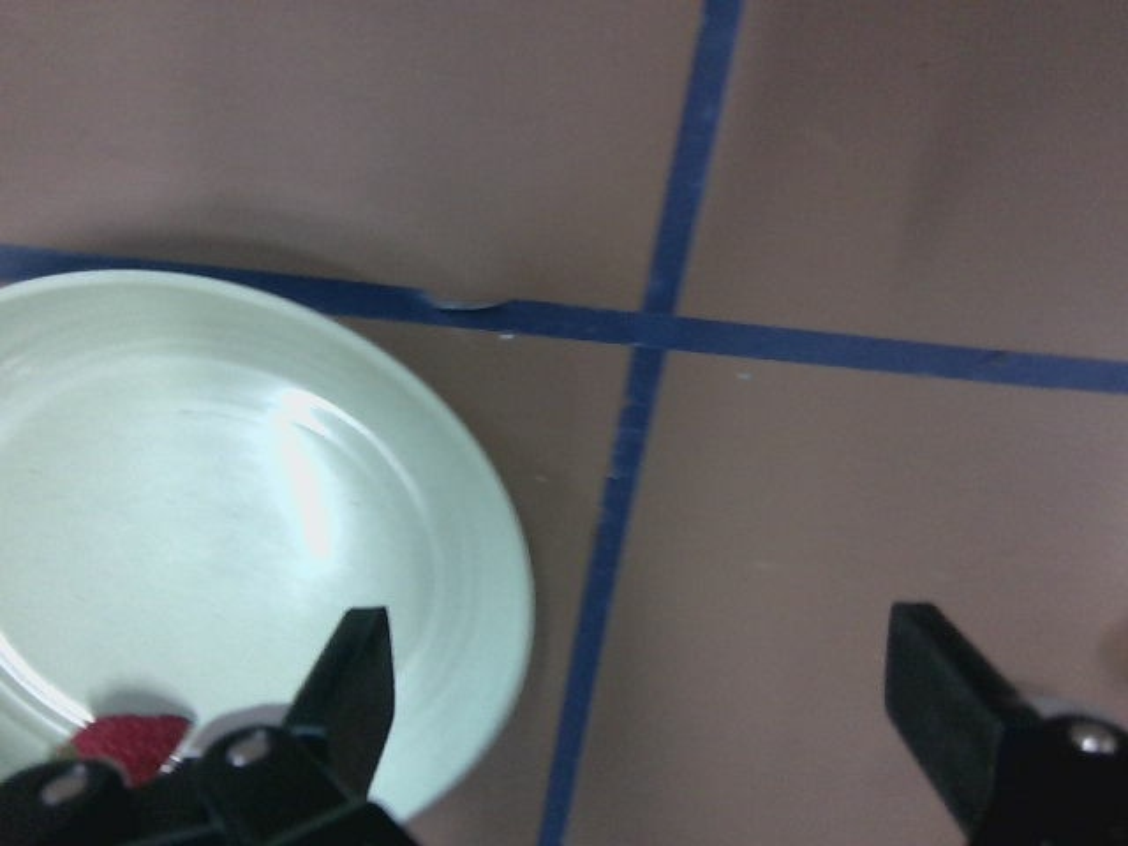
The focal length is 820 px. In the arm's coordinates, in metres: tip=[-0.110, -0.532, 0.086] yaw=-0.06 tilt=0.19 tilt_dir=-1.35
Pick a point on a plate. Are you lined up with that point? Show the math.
Plate: at (230, 474)
Going straight down, the gripper lands at: (608, 444)
Offset right in the image ≈ -0.107 m
Offset up in the image ≈ -0.004 m
Image right, in the arm's axes = (cos(yaw), sin(yaw)) = (cos(-0.06), sin(-0.06)) = (0.998, -0.060)
Image up, in the arm's axes = (-sin(yaw), cos(yaw)) = (0.060, 0.998)
Move = offset right × image right + offset up × image up = -0.107 × (0.998, -0.060) + (-0.004) × (0.060, 0.998) = (-0.107, 0.002) m
Goal = tip + move = (-0.110, -0.532) + (-0.107, 0.002) = (-0.217, -0.530) m
Length of the move = √((-0.107)² + 0.002²) = 0.107 m
Lined up (within 0.02 m)? 0.107 ≥ 0.02, so no
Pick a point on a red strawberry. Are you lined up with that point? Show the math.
Red strawberry: at (138, 744)
Going straight down, the gripper lands at: (608, 444)
Offset right in the image ≈ -0.145 m
Offset up in the image ≈ -0.087 m
Image right, in the arm's axes = (cos(yaw), sin(yaw)) = (cos(-0.06), sin(-0.06)) = (0.998, -0.060)
Image up, in the arm's axes = (-sin(yaw), cos(yaw)) = (0.060, 0.998)
Move = offset right × image right + offset up × image up = -0.145 × (0.998, -0.060) + (-0.087) × (0.060, 0.998) = (-0.150, -0.078) m
Goal = tip + move = (-0.110, -0.532) + (-0.150, -0.078) = (-0.260, -0.610) m
Length of the move = √((-0.150)² + (-0.078)²) = 0.169 m
Lined up (within 0.02 m)? 0.169 ≥ 0.02, so no
